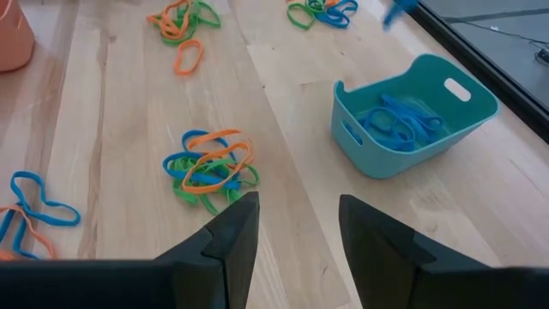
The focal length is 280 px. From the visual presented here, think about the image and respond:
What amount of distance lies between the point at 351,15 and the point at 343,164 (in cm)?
31.4

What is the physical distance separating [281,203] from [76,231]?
0.178m

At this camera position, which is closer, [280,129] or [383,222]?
[383,222]

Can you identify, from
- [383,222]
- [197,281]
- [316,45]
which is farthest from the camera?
[316,45]

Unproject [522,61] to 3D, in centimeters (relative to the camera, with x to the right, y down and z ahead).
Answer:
(167.7, -64.4, 187.3)

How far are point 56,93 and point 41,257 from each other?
20.1 cm

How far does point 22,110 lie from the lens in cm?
30.8

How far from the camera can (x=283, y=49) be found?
40.3 centimetres

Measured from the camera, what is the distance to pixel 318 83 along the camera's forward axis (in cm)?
36.3

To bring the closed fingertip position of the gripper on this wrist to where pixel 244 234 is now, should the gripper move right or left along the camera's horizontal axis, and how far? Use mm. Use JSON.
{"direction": "left", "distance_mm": 19}

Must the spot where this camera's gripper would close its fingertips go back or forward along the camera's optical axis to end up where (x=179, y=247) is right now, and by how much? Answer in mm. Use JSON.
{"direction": "back", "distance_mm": 46}

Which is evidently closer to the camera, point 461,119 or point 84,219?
point 84,219

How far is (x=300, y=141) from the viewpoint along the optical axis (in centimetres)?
30.6

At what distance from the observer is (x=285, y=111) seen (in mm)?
331

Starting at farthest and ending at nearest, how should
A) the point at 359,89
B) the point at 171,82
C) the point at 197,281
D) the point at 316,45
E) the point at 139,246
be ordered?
the point at 316,45 > the point at 171,82 > the point at 359,89 > the point at 139,246 > the point at 197,281

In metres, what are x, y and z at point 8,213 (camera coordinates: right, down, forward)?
(-0.227, 0.048, 0.234)

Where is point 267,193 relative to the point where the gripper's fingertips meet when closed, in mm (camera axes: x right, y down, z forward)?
(-19, 17, 157)

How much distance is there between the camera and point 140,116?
31.3cm

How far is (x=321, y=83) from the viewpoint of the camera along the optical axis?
36.4 centimetres

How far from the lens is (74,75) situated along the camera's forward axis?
346 millimetres

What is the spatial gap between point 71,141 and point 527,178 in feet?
1.585

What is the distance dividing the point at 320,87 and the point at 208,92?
0.142 m

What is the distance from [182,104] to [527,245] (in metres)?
0.376

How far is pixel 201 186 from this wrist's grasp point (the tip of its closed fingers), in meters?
0.159

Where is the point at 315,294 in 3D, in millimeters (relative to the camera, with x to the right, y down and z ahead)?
(31, 109, 217)

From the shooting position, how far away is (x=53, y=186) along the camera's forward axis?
0.256m

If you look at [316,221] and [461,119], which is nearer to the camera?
[316,221]
